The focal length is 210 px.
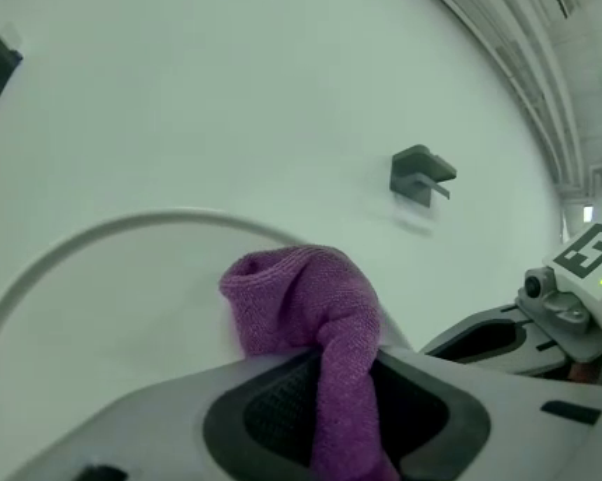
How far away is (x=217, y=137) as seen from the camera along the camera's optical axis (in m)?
0.354

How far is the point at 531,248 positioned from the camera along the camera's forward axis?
982mm

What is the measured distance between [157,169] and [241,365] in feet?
1.180

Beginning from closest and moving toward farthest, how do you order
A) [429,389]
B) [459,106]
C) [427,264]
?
[429,389], [427,264], [459,106]

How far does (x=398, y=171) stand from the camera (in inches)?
18.94

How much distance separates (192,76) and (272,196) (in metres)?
0.288

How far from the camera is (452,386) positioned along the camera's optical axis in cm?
5.2

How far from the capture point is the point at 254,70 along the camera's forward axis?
37.8cm

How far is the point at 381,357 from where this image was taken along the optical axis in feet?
0.280

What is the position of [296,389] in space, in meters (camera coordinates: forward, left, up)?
(0.078, 0.004, -0.062)

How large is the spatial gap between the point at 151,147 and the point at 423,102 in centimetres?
76.5

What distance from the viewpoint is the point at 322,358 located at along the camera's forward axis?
0.091 m

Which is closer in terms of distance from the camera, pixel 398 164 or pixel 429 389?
pixel 429 389

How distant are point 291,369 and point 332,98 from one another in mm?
531

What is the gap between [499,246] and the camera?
724mm

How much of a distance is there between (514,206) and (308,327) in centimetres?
144.7

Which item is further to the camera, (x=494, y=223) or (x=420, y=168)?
(x=494, y=223)

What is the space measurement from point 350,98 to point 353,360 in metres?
0.558

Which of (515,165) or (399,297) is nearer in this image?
(399,297)

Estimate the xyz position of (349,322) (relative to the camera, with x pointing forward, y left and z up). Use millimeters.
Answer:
(92, -22, -38)

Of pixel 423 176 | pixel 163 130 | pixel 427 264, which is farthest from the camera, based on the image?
pixel 427 264

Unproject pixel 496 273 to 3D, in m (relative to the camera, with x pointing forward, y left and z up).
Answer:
(0.704, -0.870, -0.149)

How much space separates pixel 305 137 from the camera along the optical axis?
1.348ft
